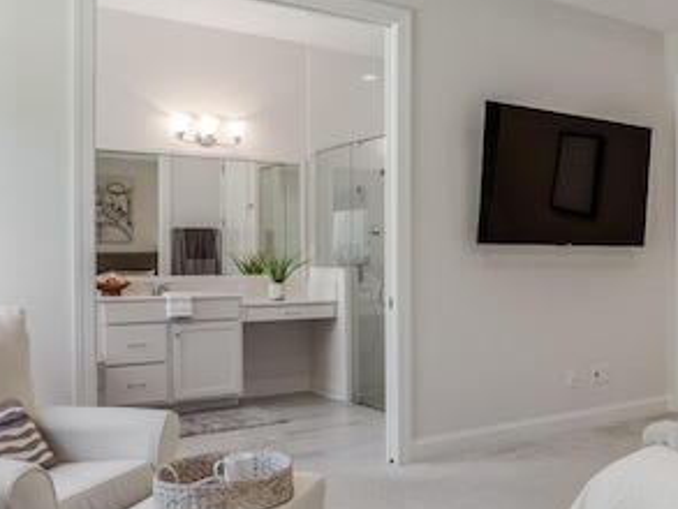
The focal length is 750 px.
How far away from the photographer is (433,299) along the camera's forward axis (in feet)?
13.0

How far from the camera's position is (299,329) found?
6.27 meters

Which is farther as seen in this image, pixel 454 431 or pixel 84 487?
pixel 454 431

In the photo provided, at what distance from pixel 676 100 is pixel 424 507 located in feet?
10.5

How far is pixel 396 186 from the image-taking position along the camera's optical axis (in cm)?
388

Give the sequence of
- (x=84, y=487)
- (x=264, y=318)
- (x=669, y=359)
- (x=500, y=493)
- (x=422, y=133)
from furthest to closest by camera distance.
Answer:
(x=264, y=318), (x=669, y=359), (x=422, y=133), (x=500, y=493), (x=84, y=487)

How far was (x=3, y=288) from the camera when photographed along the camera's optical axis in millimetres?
3099

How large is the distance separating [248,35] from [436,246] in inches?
120

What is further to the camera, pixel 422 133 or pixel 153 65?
pixel 153 65

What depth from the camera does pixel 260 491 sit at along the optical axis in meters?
2.16

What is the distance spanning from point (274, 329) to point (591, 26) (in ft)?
10.9

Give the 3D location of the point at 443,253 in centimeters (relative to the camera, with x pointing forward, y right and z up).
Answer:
(400, 56, 1)

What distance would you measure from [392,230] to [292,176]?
8.44ft

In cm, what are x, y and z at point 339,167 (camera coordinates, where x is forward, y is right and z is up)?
(602, 3, 68)

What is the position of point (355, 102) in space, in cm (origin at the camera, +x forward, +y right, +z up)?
(612, 16, 121)

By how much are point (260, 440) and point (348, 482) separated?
1.11 metres

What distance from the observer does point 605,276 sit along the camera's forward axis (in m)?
4.51

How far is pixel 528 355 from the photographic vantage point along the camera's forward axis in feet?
13.9

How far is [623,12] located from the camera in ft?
14.5

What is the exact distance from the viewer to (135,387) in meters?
5.31

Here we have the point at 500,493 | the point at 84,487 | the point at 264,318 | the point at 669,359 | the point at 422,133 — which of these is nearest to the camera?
the point at 84,487

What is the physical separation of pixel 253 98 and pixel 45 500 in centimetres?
458

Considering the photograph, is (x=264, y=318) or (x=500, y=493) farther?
(x=264, y=318)
